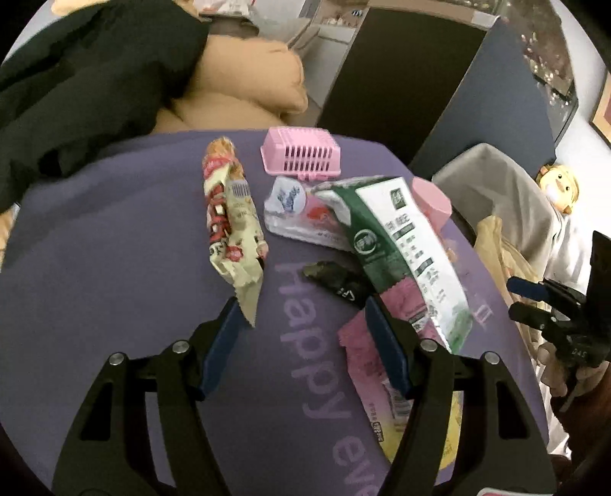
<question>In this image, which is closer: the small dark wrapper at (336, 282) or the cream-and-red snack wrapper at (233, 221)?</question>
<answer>The cream-and-red snack wrapper</answer>
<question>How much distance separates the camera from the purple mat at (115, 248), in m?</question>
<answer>About 0.128 m</answer>
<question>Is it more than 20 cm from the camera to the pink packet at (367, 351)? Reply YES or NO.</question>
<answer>NO</answer>
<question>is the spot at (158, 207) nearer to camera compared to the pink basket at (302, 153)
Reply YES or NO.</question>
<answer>YES</answer>
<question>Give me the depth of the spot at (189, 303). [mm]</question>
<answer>About 126 mm</answer>
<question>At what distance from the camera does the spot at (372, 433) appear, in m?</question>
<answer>About 0.101 m</answer>
